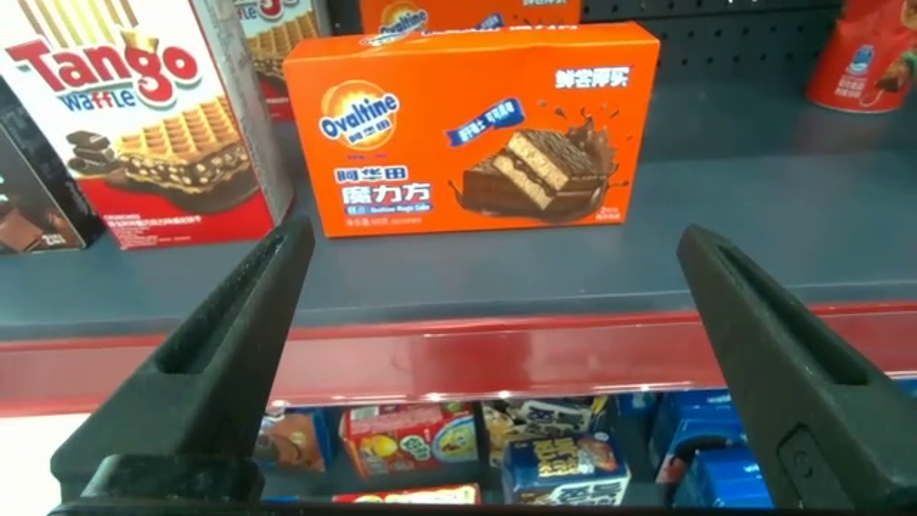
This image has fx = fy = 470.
What's the orange cake box seen at (473, 126)'s width? (Unit: meters) Leave out the unit. Answer: 0.102
What's the real length of the orange cake box seen at (473, 126), longest dimension? (Unit: meters) Leave out the unit. Answer: 0.172
nearer the camera? the wafer box seen at (281, 22) or the orange cake box seen at (473, 126) Answer: orange cake box
What's the camera's distance to the cracker box seen at (129, 72)? (Unit: meters) Leave out the unit. Answer: 0.209
dist the wafer box seen at (281, 22) to the cracker box seen at (129, 72)? (Unit: meters) Leave out the unit. Answer: 0.176
